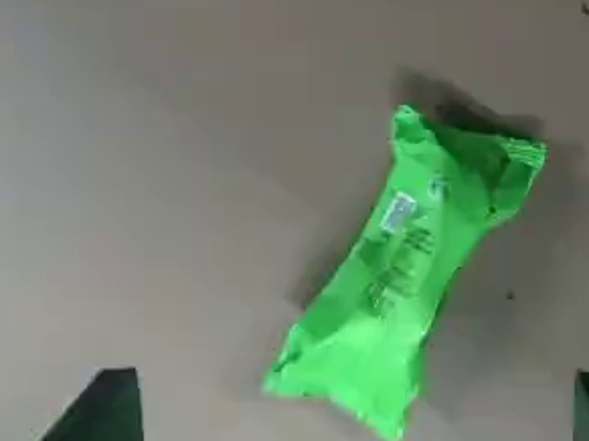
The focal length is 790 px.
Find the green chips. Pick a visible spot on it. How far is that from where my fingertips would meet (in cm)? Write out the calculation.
Where the fingertips would meet: at (362, 383), depth ≈ 15.6 cm
Green chips: at (403, 268), depth ≈ 28.7 cm
Ahead = object depth − fingertip depth = 28.7 − 15.6 = 13.1 cm
Right of the fingertips ≈ 0.8 cm
Down from the fingertips ≈ 0.4 cm
Distance = √(ahead² + right² + down²) = √(13.1² + 0.8² + 0.4²) = 13.1 cm
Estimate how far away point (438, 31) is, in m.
0.334
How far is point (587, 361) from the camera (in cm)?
32.3
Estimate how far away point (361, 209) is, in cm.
33.0
